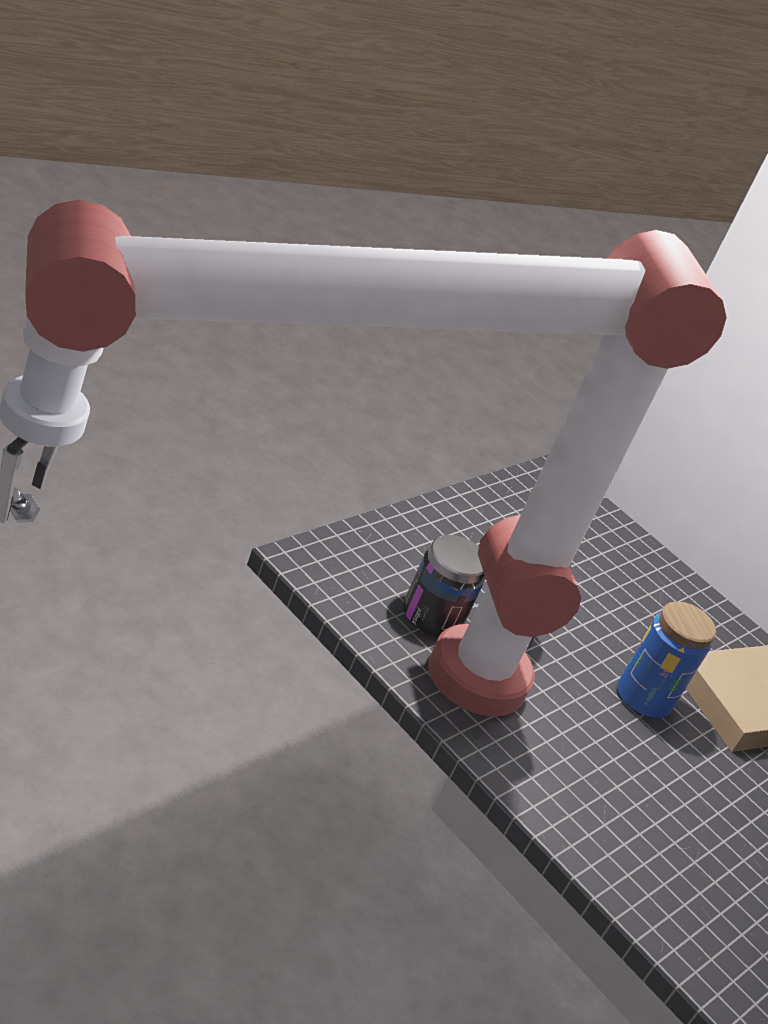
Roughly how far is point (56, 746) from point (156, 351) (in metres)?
1.411

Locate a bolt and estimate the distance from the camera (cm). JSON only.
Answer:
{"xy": [24, 507], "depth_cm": 132.9}

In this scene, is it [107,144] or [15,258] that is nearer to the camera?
[15,258]

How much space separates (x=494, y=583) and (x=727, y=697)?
37.7 cm

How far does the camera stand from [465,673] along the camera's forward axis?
1.554 m

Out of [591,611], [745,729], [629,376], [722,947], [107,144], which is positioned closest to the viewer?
[629,376]

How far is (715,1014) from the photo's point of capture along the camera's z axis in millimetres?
1339

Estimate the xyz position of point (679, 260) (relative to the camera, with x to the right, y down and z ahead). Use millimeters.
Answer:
(269, -229, 1279)

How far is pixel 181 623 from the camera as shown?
2.923 meters

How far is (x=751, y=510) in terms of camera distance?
2.077 meters

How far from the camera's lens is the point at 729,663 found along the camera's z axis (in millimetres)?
1725

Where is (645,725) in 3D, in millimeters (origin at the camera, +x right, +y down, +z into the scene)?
(305, 249, 1637)

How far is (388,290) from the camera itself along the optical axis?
1.217 m

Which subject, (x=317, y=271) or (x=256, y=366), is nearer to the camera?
(x=317, y=271)

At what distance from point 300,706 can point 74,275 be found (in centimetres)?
180.7

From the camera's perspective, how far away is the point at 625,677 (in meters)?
1.650

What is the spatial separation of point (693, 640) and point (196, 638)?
4.992ft

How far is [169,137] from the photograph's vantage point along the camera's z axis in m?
4.458
